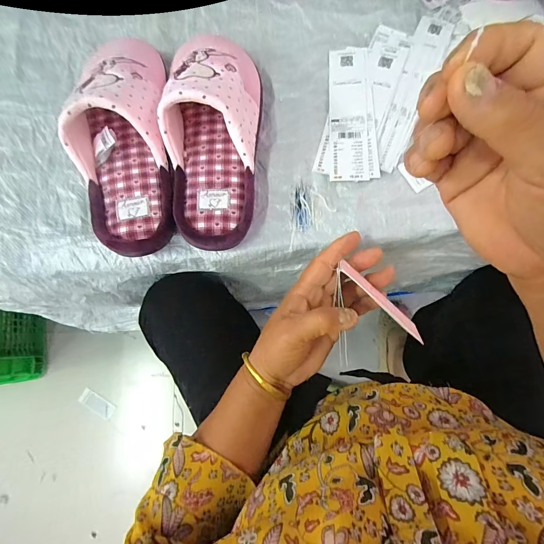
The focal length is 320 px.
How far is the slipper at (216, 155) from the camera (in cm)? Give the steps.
Edges: (214, 34), (196, 248)
Real span across the view: about 22.9 cm
Apparent span = sqrt((214 - 196)^2 + (248 - 34)^2) = 215 px
Depth = focal length * real span / apparent span = 320 * 22.9 / 215 = 34.1 cm
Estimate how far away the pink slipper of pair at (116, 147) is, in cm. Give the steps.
Edges: (118, 39), (130, 257)
Real span across the view: about 23.3 cm
Apparent span = sqrt((130 - 118)^2 + (257 - 39)^2) = 218 px
Depth = focal length * real span / apparent span = 320 * 23.3 / 218 = 34.2 cm
